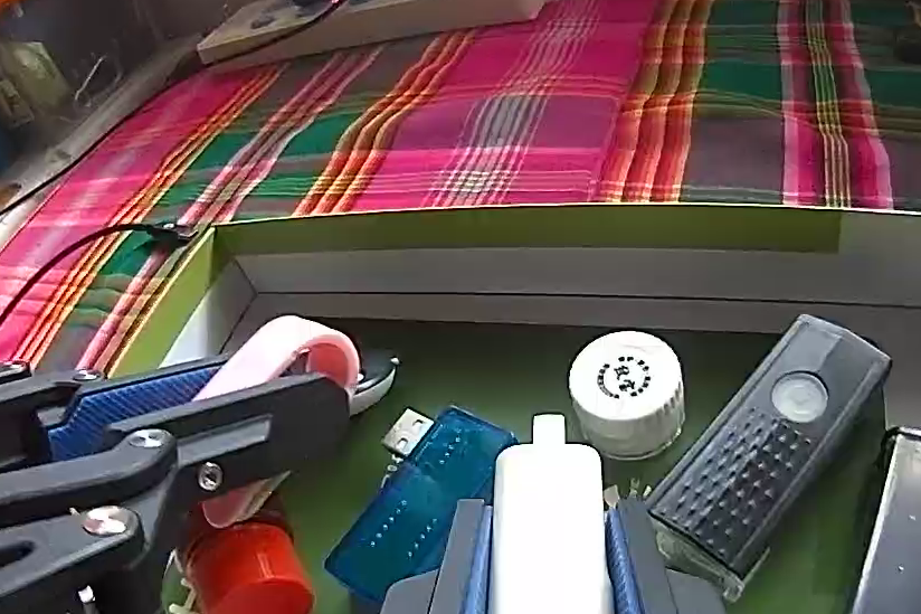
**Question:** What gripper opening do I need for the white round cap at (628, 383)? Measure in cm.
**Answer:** Approximately 2.6 centimeters.

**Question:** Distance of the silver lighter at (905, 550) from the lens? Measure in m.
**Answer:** 0.128 meters, roughly.

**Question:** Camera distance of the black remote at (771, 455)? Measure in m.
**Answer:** Around 0.135 meters.

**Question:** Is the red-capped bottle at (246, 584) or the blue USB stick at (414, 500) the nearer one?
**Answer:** Looks like the red-capped bottle.

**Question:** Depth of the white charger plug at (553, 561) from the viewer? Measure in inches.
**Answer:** 4.1 inches or so.

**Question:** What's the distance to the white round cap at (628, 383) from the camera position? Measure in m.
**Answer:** Its depth is about 0.159 meters.

